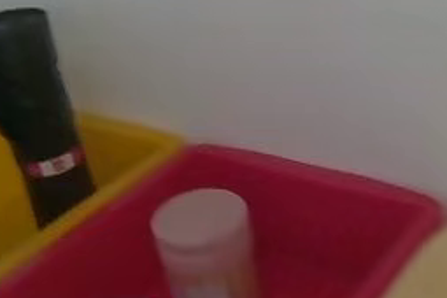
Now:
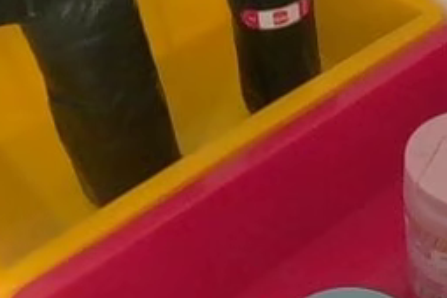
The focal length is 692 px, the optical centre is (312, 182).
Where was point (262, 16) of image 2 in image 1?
[43, 166]
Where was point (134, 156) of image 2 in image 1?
out of view
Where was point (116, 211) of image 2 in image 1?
out of view
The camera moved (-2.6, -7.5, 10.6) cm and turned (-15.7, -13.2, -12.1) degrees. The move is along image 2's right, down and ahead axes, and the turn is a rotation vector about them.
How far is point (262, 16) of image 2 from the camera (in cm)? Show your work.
Same point in image 1: (43, 166)
Lens distortion: small
Corrected for the turn = (43, 166) rotated by (15.7, 13.2, 12.1) degrees = (234, -63)
Parallax in y = -63 − 16 = -79 px
Pixels from centre = -63 − 182 = -245 px
Depth = (focal length × move down − pixels from centre × move ahead) / parallax = (692 × (-7.5) − (-245) × 10.6) / (-79) = (-5190 − (-2597)) / (-79) = -2593 / (-79) = 32.8 cm
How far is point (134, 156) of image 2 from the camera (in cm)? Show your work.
Same point in image 1: out of view, so can't triangulate
Depth by eye ≈ 31.4 cm
